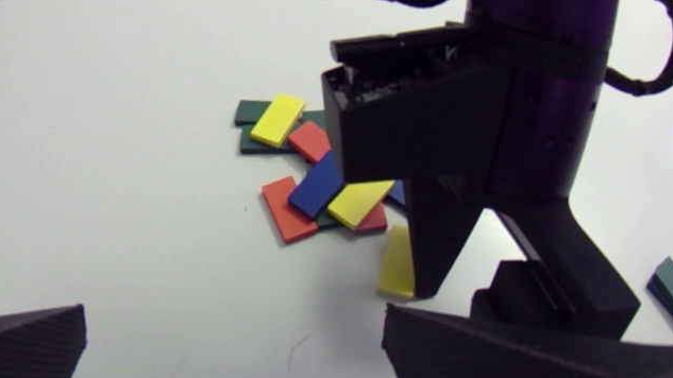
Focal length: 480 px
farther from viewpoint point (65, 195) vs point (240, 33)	point (240, 33)
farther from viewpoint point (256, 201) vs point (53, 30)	point (53, 30)
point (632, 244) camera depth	0.29 m
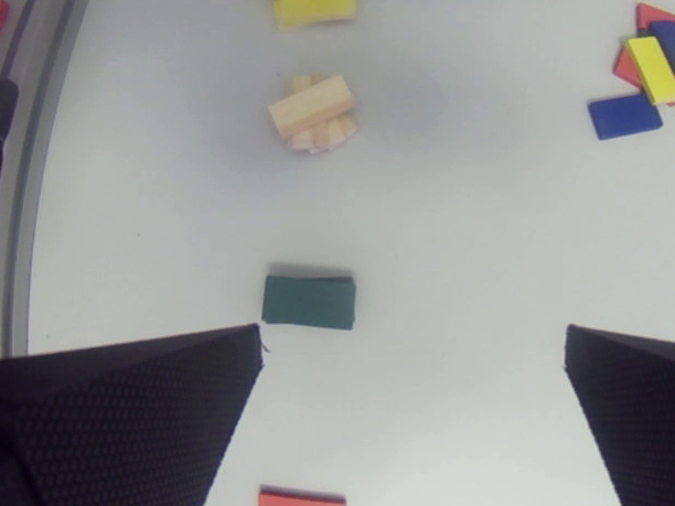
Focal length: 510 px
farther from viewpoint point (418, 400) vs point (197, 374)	point (418, 400)
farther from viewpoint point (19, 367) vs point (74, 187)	point (74, 187)
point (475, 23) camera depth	0.26 m
